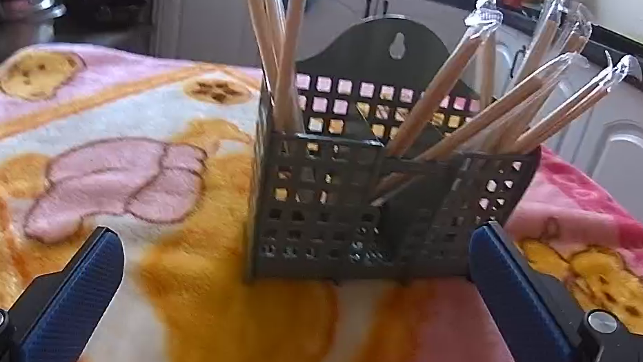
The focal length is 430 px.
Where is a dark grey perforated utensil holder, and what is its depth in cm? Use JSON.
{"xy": [315, 224], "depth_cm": 24.3}
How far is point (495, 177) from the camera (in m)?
0.25
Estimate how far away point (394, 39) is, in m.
0.28
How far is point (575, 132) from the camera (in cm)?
82.9
